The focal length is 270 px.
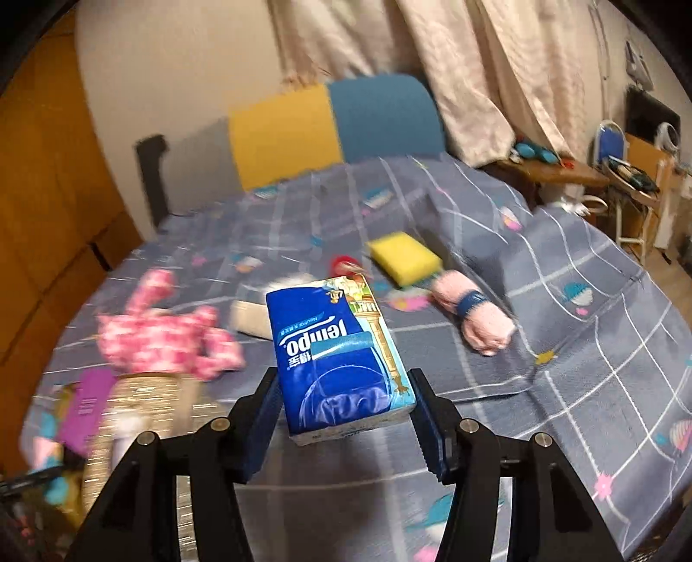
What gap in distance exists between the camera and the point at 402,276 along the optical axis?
36.2 centimetres

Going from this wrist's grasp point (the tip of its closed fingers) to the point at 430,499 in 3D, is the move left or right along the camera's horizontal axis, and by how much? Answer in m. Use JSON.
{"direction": "right", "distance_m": 0.074}

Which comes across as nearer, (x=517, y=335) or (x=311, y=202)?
(x=517, y=335)

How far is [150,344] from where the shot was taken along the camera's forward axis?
9.07 inches

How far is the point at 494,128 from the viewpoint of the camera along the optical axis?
708 mm

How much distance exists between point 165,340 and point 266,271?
0.792 feet

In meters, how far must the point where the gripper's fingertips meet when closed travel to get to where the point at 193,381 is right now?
0.158

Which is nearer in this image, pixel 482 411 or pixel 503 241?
pixel 482 411

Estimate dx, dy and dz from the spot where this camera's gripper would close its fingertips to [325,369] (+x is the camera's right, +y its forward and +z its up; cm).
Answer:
(-0.8, -3.0, 1.1)

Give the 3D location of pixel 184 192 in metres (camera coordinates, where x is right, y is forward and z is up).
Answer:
(-0.647, 0.877, 0.449)

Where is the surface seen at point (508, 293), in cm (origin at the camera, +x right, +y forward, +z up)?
(21.4, 29.8, 1.2)

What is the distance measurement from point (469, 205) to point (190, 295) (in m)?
0.587

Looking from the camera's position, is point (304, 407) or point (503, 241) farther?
point (503, 241)

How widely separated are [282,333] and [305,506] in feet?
0.617

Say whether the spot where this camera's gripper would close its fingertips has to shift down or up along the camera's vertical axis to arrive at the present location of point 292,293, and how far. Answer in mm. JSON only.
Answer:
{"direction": "up", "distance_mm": 40}

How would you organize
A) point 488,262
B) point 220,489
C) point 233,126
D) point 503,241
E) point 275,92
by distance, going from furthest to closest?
point 275,92 > point 233,126 > point 503,241 > point 488,262 > point 220,489

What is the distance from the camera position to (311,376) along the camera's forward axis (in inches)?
3.86

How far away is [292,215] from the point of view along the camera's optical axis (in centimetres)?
65.5

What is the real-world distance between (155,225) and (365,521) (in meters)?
1.380

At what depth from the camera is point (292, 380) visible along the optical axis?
9.8 centimetres

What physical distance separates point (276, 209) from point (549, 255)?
643 millimetres

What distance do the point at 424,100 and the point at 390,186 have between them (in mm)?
498

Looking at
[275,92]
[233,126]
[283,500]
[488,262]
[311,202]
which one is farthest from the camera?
[275,92]

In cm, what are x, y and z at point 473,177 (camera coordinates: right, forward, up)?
(33.2, 57.0, 31.9)

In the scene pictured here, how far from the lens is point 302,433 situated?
8.9 centimetres

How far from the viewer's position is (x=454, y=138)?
0.762 meters

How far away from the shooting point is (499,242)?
1.350ft
